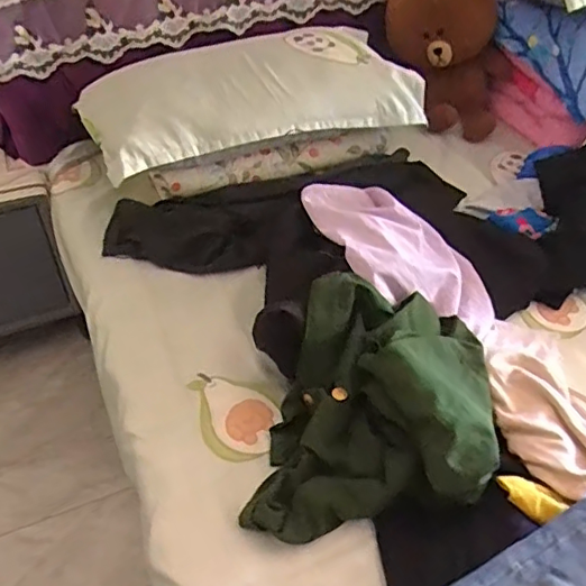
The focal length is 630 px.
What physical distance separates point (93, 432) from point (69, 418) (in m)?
0.091

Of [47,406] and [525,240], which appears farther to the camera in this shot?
[47,406]

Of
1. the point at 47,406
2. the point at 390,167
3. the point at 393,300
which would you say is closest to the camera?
the point at 393,300

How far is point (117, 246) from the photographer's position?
1312 mm

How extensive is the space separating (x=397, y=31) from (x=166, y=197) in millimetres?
798

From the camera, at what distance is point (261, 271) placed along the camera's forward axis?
4.087 ft

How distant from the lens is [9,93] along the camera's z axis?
170.2cm

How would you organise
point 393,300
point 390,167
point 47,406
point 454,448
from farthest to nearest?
1. point 47,406
2. point 390,167
3. point 393,300
4. point 454,448

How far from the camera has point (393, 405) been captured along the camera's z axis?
2.954ft

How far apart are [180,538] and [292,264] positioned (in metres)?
0.530

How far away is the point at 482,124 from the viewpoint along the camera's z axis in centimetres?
168.3

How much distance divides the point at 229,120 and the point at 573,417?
36.22 inches

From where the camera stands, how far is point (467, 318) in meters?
1.071

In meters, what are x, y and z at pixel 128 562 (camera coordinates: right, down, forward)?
(-0.339, 0.556, 1.289)

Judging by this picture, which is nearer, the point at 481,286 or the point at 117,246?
the point at 481,286

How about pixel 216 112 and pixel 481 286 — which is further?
pixel 216 112

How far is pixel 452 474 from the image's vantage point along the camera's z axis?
841 millimetres

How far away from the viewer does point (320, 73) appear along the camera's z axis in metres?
1.423

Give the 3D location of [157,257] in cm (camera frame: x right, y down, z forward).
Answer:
(-28.1, -7.4, 130.2)

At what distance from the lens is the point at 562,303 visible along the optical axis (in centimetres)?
120.2

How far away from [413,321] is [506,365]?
6.82 inches

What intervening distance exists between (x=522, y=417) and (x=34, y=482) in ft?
3.737

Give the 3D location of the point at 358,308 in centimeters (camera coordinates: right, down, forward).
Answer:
(10.0, 2.3, 95.8)
